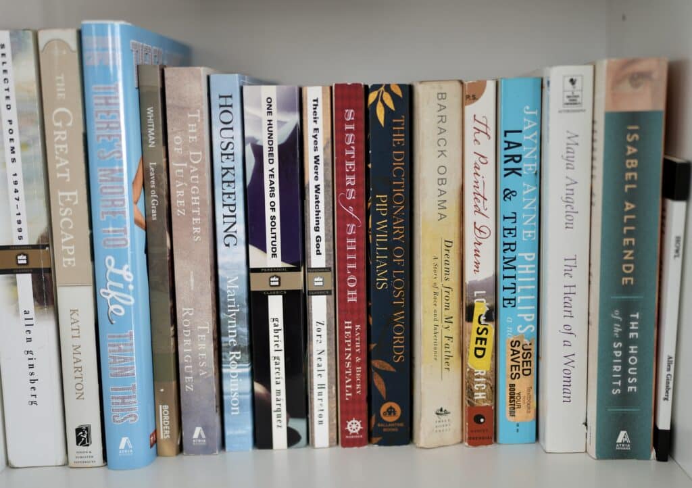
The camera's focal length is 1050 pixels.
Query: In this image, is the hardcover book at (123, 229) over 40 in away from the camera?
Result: No.
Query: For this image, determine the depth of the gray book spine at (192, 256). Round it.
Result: 22 in.
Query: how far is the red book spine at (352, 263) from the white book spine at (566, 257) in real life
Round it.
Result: 4 in.
